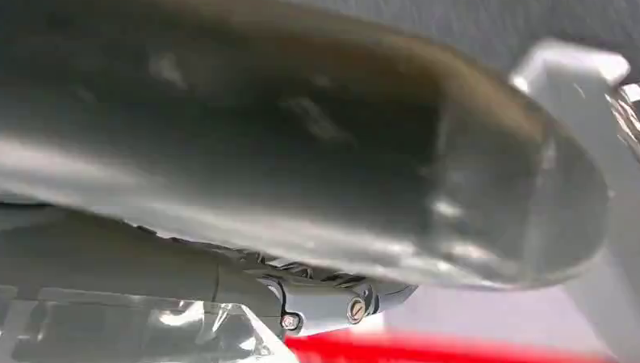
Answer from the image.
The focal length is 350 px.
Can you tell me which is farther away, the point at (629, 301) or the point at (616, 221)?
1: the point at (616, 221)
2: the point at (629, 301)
1: the point at (616, 221)
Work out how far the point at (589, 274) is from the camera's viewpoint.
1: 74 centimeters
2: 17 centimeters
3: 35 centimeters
1: 74 centimeters
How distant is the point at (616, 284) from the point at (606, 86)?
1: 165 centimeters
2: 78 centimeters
2: 78 centimeters
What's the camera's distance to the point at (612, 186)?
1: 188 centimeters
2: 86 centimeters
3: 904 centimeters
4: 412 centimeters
2: 86 centimeters
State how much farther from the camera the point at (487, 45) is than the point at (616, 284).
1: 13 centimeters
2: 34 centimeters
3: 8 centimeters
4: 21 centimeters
2: 34 centimeters
